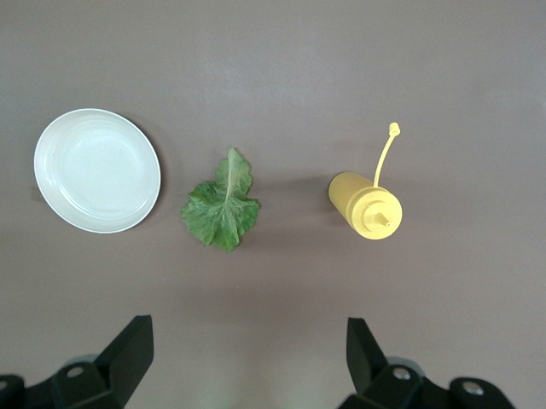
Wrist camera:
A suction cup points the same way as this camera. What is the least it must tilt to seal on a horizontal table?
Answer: ~13 deg.
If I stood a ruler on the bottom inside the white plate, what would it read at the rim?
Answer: ~18 mm.
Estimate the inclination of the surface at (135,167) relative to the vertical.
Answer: ~87 deg.
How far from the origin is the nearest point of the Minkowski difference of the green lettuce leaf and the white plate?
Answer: ~44 mm.
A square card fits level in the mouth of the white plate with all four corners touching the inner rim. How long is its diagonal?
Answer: ~185 mm.
